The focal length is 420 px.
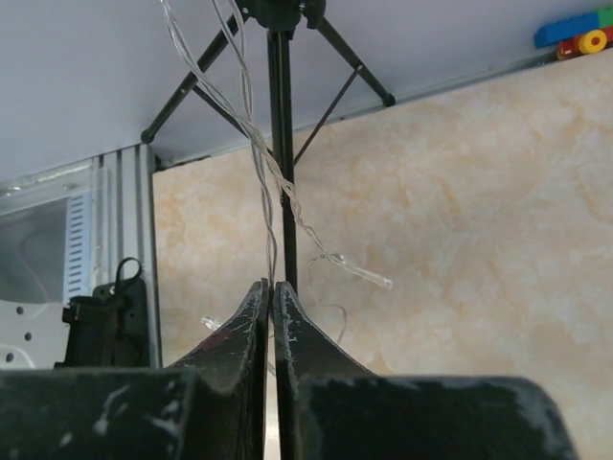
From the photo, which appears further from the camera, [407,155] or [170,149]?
[170,149]

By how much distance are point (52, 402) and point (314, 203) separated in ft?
1.643

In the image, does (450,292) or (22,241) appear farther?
(22,241)

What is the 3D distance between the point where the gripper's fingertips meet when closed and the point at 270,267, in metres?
0.344

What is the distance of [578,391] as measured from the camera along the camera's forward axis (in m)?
0.408

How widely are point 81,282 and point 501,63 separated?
65.1cm

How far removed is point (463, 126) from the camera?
53.8 cm

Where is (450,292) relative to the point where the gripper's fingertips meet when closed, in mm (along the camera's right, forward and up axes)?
(170, 314, -47)

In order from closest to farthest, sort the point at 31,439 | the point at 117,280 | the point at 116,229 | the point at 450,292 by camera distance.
the point at 31,439
the point at 450,292
the point at 117,280
the point at 116,229

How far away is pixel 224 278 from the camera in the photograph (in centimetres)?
50.9

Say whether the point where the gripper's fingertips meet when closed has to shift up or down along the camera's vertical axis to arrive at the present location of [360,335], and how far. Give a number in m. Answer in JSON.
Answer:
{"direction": "down", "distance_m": 0.095}

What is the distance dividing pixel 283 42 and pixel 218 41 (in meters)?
0.087

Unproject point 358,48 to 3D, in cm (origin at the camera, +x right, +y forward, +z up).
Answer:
(6.4, 52.1, 22.6)

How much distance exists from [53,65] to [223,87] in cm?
19.5

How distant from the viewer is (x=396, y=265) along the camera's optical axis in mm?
483

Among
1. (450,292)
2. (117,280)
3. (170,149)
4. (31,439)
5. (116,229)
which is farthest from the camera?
(170,149)

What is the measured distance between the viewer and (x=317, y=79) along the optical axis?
0.526 metres

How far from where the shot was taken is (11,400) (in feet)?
0.102

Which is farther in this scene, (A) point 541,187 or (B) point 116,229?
(B) point 116,229

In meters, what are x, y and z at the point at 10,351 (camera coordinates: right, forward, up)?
(-0.228, 0.302, -0.093)

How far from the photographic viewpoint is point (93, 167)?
605 millimetres

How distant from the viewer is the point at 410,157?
0.533m

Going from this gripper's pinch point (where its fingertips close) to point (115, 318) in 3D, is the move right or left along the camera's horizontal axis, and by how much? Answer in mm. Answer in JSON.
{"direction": "left", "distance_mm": 179}

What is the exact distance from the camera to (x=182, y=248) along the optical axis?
0.534 meters

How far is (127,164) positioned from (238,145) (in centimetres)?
16.7

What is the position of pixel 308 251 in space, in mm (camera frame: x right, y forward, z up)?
(2, 507, -26)

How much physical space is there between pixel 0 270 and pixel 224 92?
408mm
